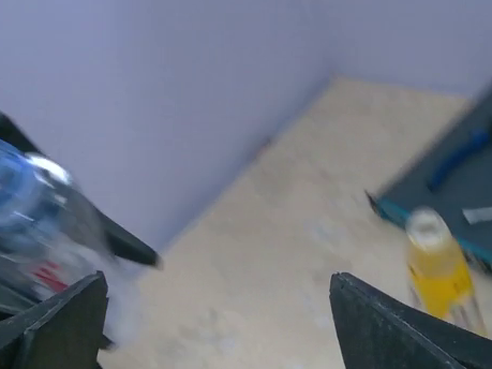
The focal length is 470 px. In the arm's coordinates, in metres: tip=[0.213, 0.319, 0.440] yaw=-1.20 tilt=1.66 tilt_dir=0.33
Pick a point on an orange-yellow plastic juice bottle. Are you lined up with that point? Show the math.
Orange-yellow plastic juice bottle: pixel (443, 295)
Going straight down, the gripper lands: below the image
Offset right in the image ≈ 0.088 m
Offset up in the image ≈ 0.158 m
Image right, in the arm's axes = (cos(yaw), sin(yaw)) = (cos(-1.20), sin(-1.20)) = (0.362, -0.932)
Image up, in the arm's axes = (-sin(yaw), cos(yaw)) = (0.932, 0.362)
Move = offset right * image right + offset up * image up = 0.088 * (0.362, -0.932) + 0.158 * (0.932, 0.362) = (0.179, -0.025) m
New position = tip + move = (0.213, 0.319) + (0.179, -0.025) = (0.392, 0.294) m
Distance to move = sqrt(0.179^2 + (-0.025)^2) = 0.181 m
Lined up (within 0.02 m)? 0.181 >= 0.02, so no
